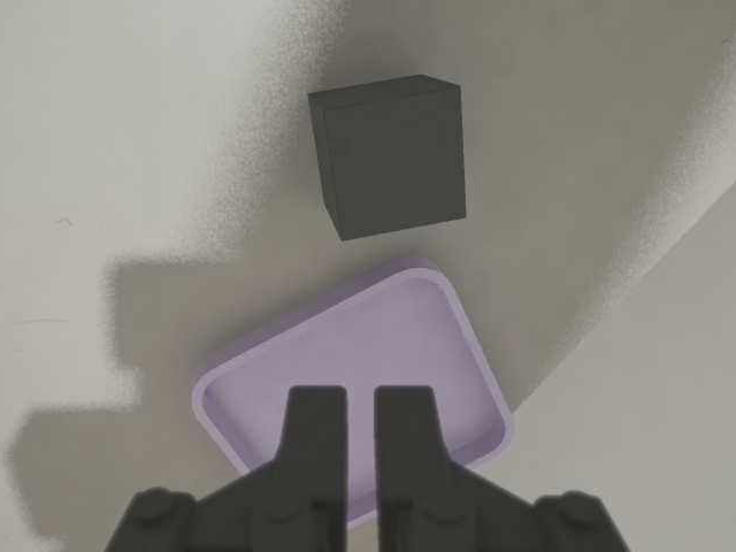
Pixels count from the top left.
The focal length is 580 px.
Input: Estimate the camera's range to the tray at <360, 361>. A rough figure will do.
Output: 10 inches
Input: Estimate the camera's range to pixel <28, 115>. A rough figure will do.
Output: 7 inches
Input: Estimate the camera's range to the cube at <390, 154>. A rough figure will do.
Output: 7 inches
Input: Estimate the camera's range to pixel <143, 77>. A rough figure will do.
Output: 7 inches
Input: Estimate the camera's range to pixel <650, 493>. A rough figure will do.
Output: 16 inches
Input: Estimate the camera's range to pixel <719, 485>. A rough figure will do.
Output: 14 inches
